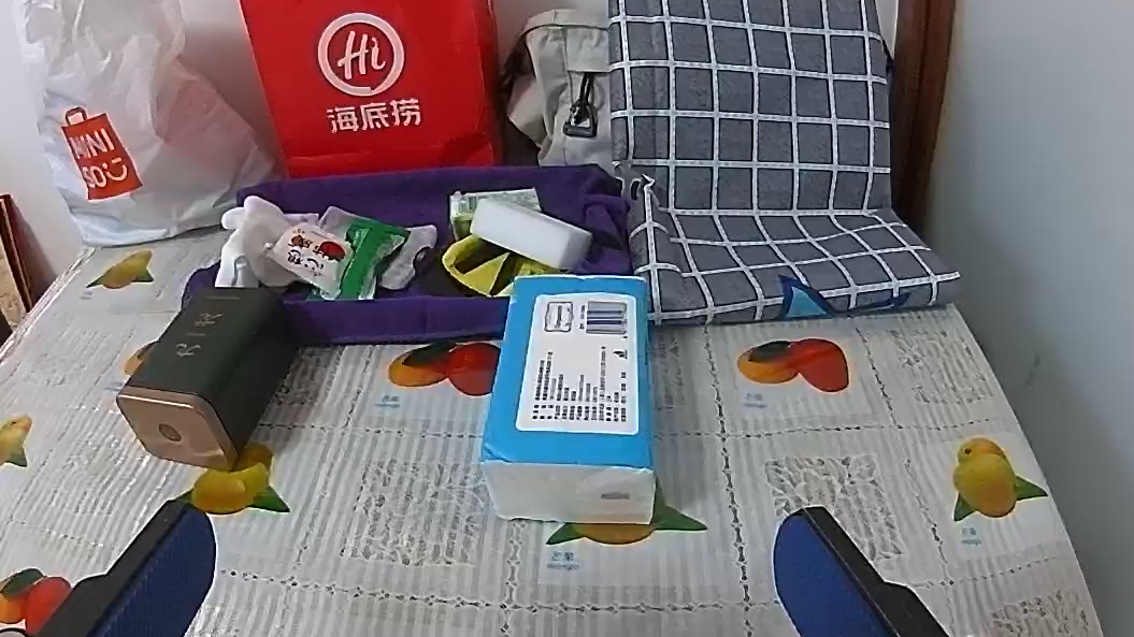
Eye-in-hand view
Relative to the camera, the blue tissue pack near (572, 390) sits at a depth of 36.1 cm.
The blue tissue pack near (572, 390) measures 8.9 cm across.
